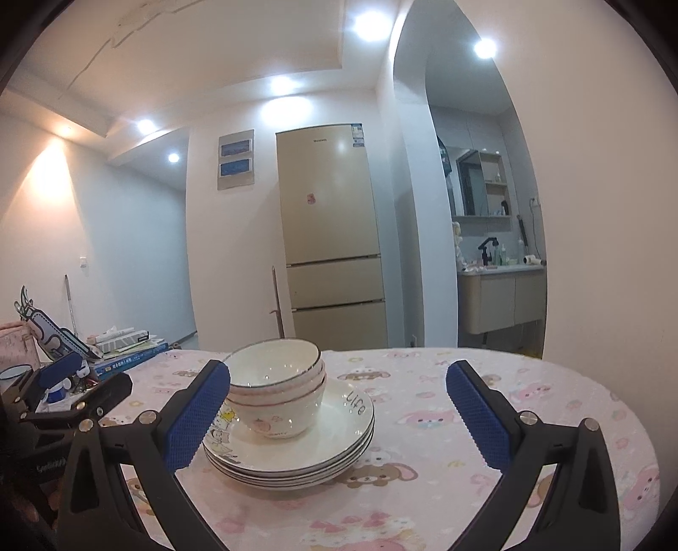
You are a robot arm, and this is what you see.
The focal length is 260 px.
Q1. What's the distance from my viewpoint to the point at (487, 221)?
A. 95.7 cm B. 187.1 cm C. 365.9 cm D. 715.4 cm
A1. B

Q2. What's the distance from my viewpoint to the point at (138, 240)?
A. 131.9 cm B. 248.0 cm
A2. B

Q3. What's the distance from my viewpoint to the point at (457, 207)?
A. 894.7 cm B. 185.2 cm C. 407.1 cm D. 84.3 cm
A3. B

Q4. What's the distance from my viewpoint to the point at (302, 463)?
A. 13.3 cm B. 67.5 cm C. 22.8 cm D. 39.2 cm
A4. C

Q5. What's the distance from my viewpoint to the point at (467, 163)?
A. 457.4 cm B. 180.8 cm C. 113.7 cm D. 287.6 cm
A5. B

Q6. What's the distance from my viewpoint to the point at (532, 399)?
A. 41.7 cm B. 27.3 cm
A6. B

